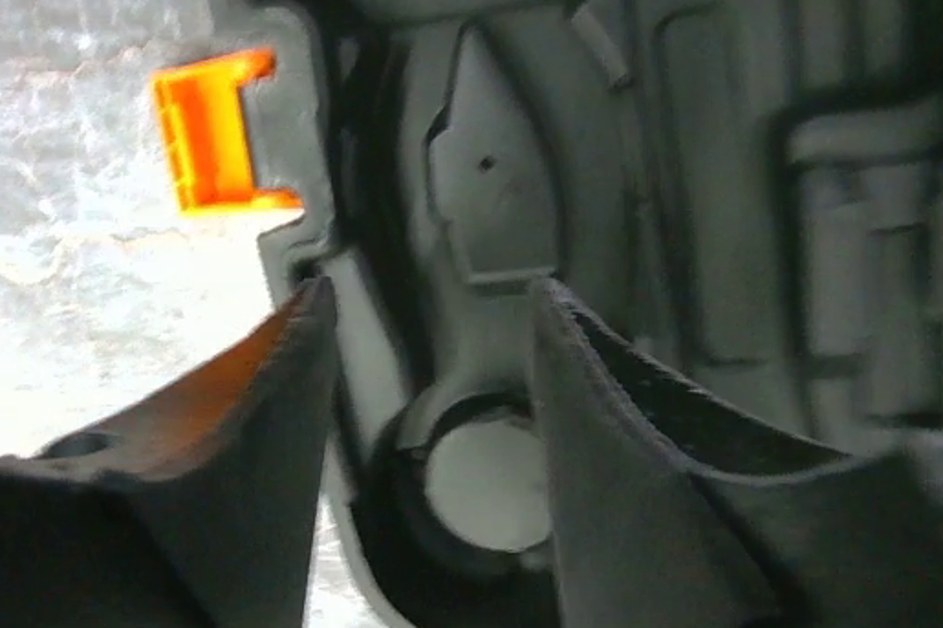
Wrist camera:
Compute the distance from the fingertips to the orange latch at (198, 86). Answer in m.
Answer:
0.074 metres
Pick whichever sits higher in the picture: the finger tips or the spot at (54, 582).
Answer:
the finger tips
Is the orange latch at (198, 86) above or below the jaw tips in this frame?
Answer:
above
